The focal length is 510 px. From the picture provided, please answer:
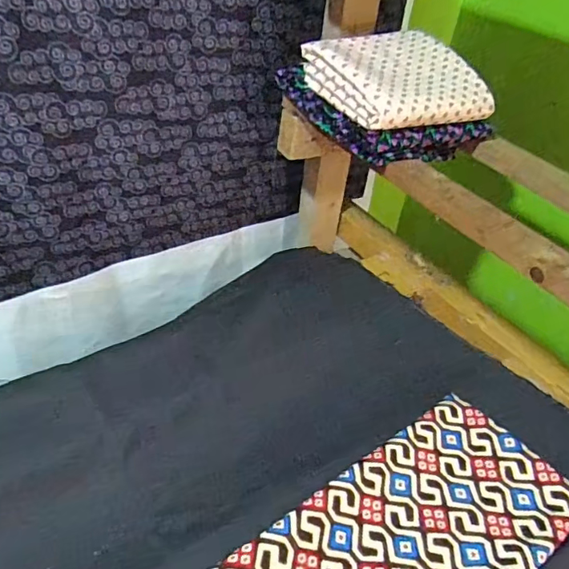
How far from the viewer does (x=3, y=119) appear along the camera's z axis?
0.535m

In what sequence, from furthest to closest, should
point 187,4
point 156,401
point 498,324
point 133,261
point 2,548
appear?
point 133,261 → point 498,324 → point 187,4 → point 156,401 → point 2,548

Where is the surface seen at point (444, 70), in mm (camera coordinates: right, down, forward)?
(183, -244, 579)

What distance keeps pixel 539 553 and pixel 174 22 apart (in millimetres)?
651

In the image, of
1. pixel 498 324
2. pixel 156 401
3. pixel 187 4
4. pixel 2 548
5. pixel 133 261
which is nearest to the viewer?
pixel 2 548

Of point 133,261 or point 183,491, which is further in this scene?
point 133,261

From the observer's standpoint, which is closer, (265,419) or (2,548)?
(2,548)

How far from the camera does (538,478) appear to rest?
0.485m

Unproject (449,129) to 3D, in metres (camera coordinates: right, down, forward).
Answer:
(0.183, -0.172, 0.561)

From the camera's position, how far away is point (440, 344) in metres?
0.629

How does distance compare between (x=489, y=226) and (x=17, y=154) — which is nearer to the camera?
(x=489, y=226)

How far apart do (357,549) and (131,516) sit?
0.663 ft

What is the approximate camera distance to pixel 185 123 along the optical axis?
668mm

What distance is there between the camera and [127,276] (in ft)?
2.467

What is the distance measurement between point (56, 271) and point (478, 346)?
22.04 inches

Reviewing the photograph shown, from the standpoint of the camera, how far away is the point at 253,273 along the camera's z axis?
2.238ft

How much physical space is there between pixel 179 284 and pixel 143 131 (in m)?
0.260

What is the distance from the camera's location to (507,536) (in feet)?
1.448

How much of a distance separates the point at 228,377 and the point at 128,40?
0.393 metres

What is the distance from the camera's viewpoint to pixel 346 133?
53.9 centimetres

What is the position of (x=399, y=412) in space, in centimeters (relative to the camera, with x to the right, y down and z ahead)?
(12.3, 13.7, 54.3)

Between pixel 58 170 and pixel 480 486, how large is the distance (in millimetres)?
571

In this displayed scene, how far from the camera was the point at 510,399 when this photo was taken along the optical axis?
544 millimetres
